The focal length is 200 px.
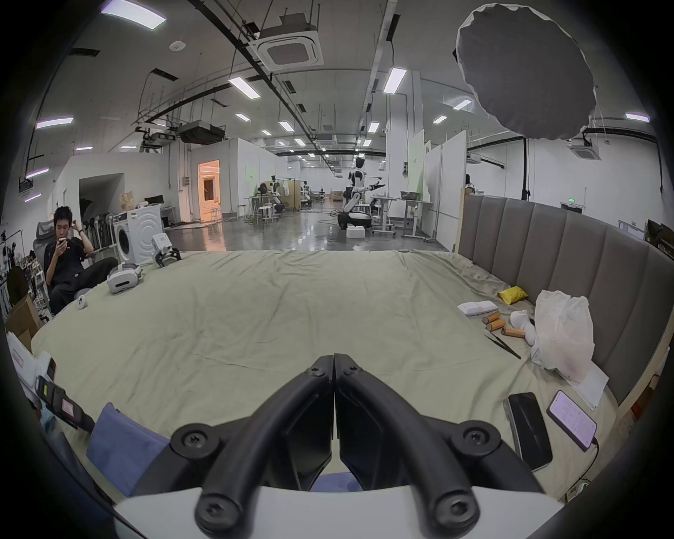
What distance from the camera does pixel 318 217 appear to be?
18.562 ft

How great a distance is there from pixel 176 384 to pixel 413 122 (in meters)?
6.76

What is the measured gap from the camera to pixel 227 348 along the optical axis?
363mm

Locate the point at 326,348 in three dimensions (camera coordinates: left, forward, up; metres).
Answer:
(0.021, 0.389, -0.161)

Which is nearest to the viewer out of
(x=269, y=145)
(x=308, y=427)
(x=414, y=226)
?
(x=308, y=427)

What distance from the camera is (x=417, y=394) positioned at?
10.94 inches

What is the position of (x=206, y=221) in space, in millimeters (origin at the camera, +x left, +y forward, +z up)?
(4432, 5729, 1645)

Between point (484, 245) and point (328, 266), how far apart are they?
73.8 cm

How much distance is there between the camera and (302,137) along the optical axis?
6.29 meters

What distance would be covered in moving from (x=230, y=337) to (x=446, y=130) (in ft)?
27.63

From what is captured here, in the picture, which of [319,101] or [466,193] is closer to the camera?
[466,193]

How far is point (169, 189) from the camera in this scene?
510.1 cm

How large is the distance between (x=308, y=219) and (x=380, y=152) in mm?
3625

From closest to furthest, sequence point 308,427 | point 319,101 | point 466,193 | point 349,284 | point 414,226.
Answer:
point 308,427, point 349,284, point 466,193, point 414,226, point 319,101

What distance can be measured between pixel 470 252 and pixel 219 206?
7463 millimetres

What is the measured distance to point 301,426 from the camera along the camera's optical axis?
0.06 m

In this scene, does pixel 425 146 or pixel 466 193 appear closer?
pixel 466 193

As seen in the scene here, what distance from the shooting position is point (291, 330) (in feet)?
1.45

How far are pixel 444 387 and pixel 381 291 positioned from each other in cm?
37.6

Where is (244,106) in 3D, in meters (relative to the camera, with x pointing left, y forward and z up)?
(3.093, 4.682, 5.456)

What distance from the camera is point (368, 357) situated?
36.8cm

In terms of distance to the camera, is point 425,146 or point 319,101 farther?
point 319,101

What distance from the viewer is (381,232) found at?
12.661 feet
